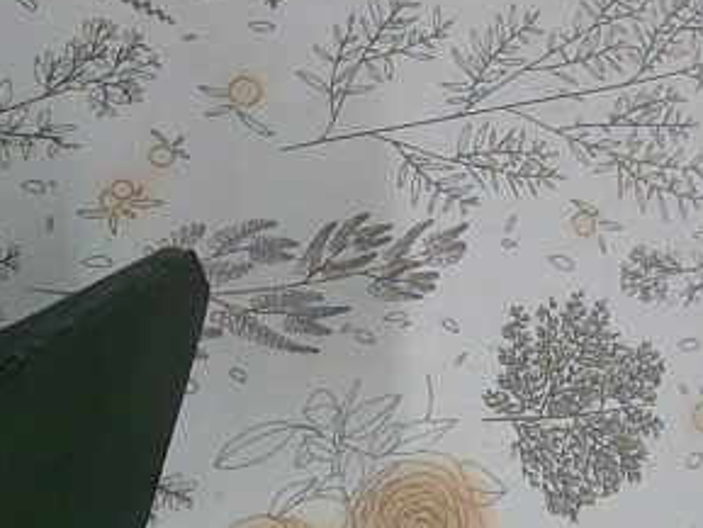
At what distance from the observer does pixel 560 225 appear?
0.280m

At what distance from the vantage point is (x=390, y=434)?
10.34 inches

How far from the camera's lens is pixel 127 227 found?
24.8 cm

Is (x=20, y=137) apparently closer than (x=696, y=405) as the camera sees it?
Yes

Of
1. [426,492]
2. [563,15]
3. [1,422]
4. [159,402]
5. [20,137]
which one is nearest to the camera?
[1,422]

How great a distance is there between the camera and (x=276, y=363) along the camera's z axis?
256mm

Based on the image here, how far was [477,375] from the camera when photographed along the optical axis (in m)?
0.270

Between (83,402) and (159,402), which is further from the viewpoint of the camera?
(159,402)

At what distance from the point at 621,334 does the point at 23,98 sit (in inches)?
7.00

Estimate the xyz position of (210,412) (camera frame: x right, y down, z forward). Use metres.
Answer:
(-0.034, 0.036, 0.251)

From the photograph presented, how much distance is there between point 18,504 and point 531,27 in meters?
0.220

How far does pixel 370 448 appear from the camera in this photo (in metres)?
0.261

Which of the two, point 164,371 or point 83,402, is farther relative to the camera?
point 164,371

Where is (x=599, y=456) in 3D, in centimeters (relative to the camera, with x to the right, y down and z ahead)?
(7.3, 5.7, 27.8)

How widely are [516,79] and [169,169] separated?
104 mm

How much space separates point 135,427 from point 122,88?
138 mm

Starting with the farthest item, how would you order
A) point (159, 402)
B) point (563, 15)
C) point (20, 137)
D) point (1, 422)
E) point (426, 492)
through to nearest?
point (563, 15) → point (426, 492) → point (20, 137) → point (159, 402) → point (1, 422)

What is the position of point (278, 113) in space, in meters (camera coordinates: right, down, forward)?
(-0.019, -0.041, 0.260)

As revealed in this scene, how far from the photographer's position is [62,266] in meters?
0.244

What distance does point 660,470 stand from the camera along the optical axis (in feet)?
0.929

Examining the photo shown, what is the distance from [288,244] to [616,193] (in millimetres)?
103

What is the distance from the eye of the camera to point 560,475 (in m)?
0.274
